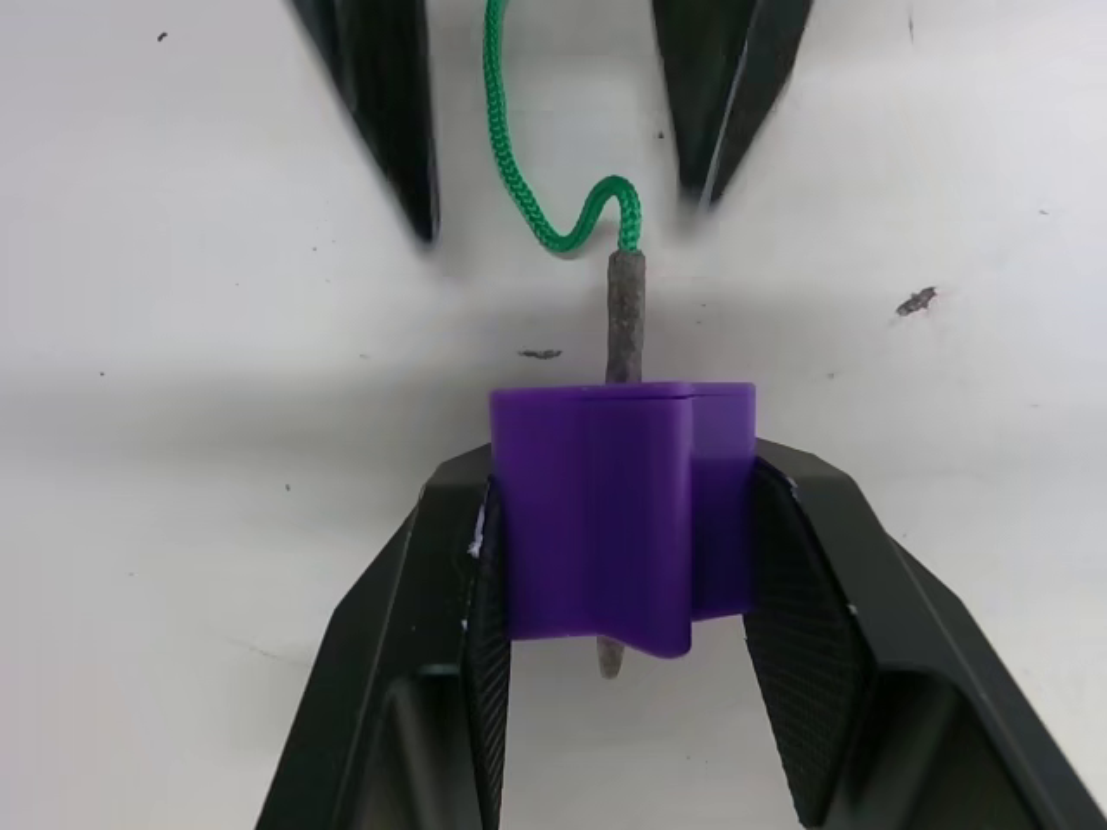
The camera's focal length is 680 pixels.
gripper opening for the purple block - 2.8 cm.
range to the purple block - 7.5 cm.
